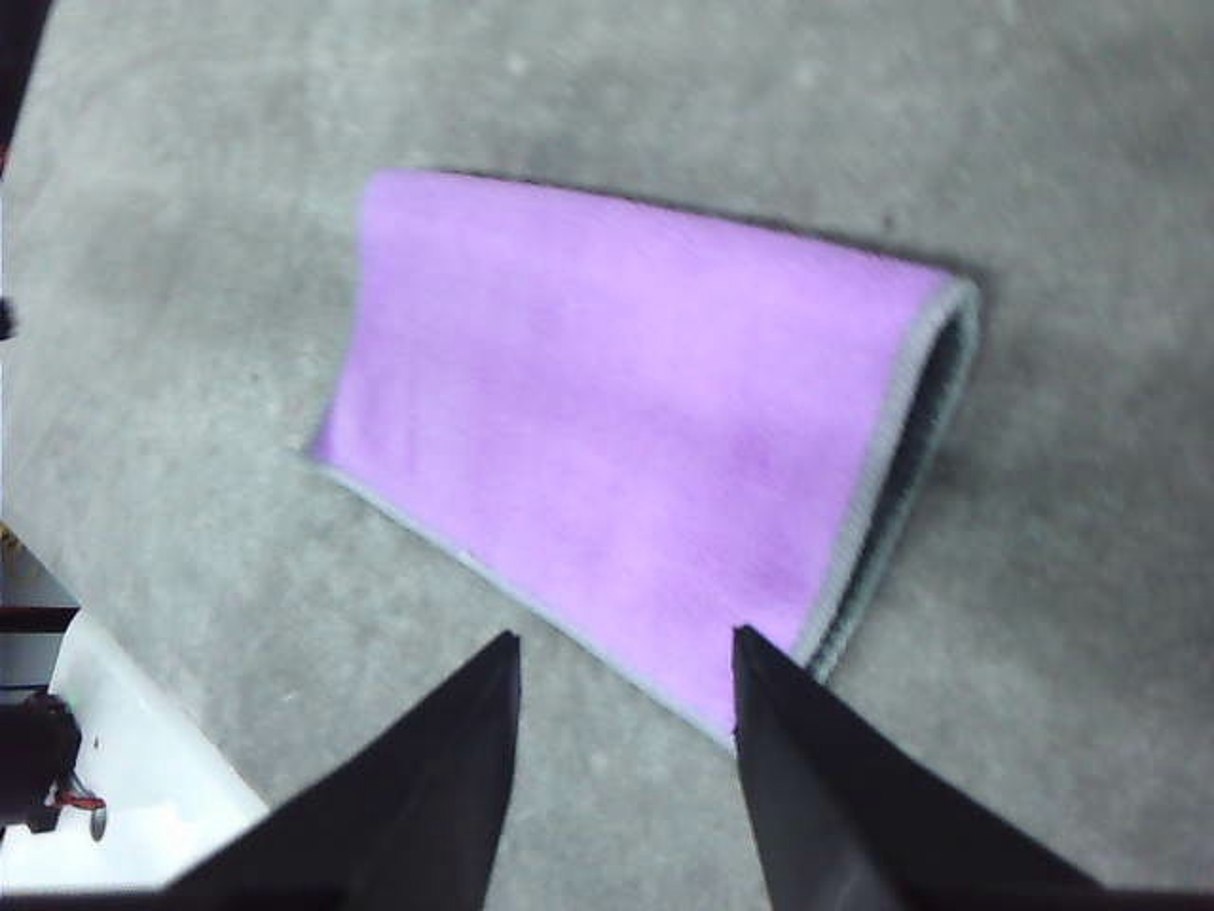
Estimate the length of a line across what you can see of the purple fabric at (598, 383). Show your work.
Actual span ≈ 12.6 cm
Opposite edges: (516, 592), (667, 211)
Apparent span = √((667 - 516)² + (592 - 211)²) = 410 px
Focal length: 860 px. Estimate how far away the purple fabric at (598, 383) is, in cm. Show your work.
Distance from the camera = focal length · actual span / apparent span = 860 · 12.6 / 410 = 26.4 cm
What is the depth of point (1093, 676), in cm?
17.5
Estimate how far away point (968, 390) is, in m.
0.202
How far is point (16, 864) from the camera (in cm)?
47.4
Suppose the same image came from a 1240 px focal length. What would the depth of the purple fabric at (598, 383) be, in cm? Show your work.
Distance from the camera = focal length · actual span / apparent span = 1240 · 12.6 / 410 = 38.1 cm
